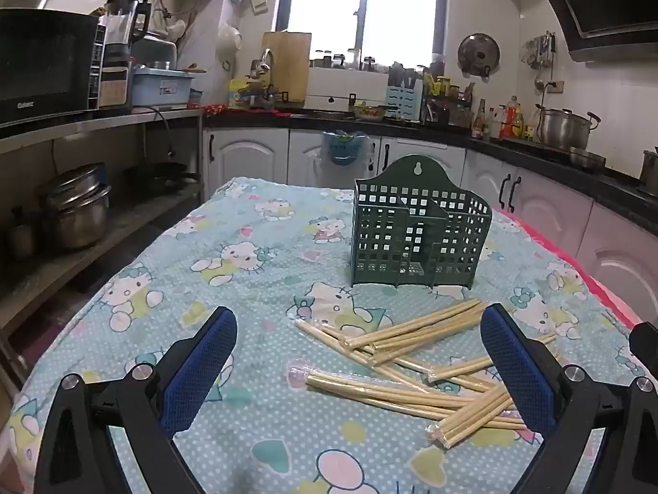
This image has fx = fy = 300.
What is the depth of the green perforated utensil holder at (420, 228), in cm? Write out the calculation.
Real span: about 17.4 cm
Edge pixels: (420, 284), (423, 155)
Span in pixels = sqrt((423 - 420)^2 + (284 - 155)^2) = 129 px
Distance from the camera = focal length * real span / span in pixels = 300 * 17.4 / 129 = 40.5 cm
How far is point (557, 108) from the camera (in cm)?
126.3
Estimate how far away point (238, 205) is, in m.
0.608
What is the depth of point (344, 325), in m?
0.297
